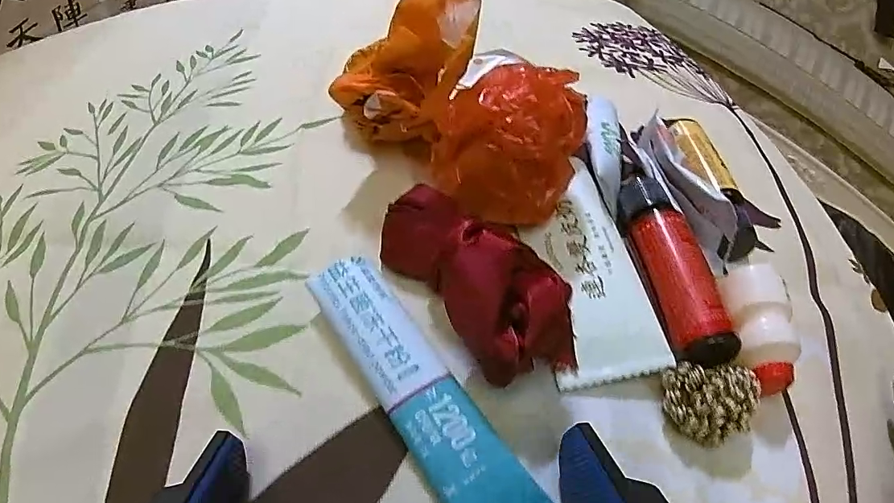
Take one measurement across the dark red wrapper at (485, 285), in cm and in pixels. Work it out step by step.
Actual size: about 6.9 cm
Edge pixels: (404, 194), (560, 368)
Apparent size = sqrt((560 - 404)^2 + (368 - 194)^2) = 234 px
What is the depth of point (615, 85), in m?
0.244
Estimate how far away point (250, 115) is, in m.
0.215
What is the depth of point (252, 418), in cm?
12.6
